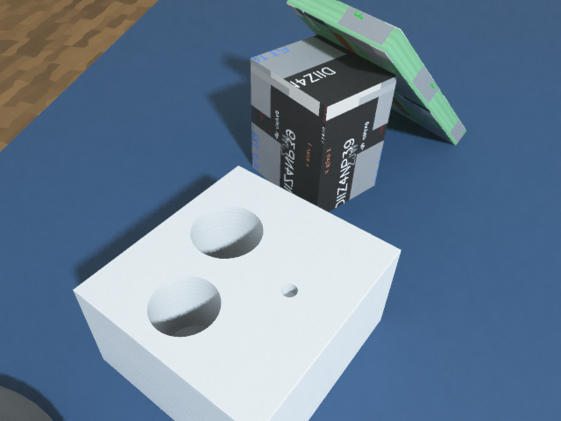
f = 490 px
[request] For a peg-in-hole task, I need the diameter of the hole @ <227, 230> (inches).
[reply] 1.7 inches.
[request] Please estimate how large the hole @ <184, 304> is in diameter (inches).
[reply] 1.5 inches.
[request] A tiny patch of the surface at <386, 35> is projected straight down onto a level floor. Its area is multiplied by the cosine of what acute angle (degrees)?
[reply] 45 deg.
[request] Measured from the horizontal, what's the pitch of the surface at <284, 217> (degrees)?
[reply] 0 deg.
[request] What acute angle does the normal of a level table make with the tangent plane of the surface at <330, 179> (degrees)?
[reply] 0 deg.
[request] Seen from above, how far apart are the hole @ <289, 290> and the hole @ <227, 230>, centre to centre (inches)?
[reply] 2.2 inches.
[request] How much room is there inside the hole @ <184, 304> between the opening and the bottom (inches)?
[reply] 1.9 inches.
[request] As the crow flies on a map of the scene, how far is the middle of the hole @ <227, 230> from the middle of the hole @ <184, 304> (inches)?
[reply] 2.2 inches.
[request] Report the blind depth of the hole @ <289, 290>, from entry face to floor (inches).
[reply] 0.3 inches.
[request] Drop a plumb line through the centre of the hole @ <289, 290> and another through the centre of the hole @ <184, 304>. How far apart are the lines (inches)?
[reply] 2.1 inches.
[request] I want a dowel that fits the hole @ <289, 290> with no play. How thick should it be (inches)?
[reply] 0.4 inches.
